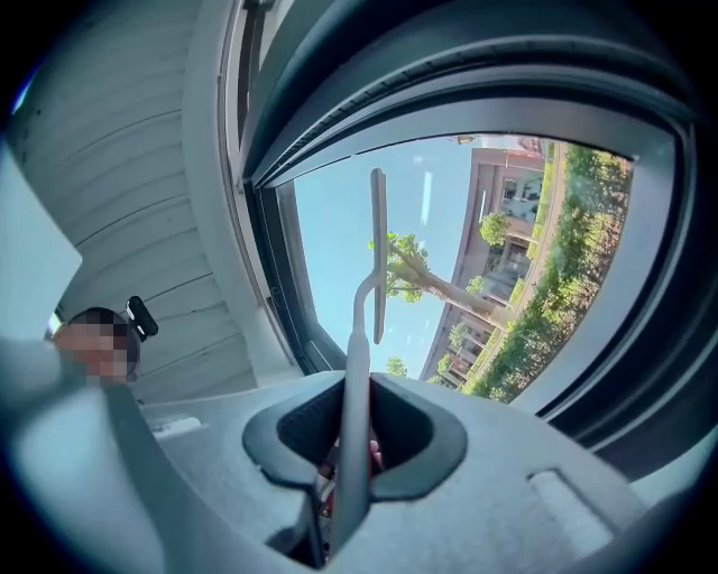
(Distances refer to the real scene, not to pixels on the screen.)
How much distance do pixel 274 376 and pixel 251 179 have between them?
0.839m

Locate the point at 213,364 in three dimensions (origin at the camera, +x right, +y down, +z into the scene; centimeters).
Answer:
(-159.2, 81.0, 139.2)

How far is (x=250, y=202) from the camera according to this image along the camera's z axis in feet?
1.478

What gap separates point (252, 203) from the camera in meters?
0.453

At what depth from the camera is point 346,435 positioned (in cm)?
7.3

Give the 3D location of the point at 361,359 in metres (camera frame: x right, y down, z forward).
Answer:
(0.000, 0.045, 0.104)

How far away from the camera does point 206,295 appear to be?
3.883 ft

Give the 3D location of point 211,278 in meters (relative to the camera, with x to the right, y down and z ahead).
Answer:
(-1.281, -0.096, 1.169)

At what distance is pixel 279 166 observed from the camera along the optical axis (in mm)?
219

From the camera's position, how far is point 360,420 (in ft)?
0.257

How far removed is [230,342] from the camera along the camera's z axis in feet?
4.792

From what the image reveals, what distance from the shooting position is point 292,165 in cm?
21.7

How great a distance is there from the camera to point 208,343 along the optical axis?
1.304 meters
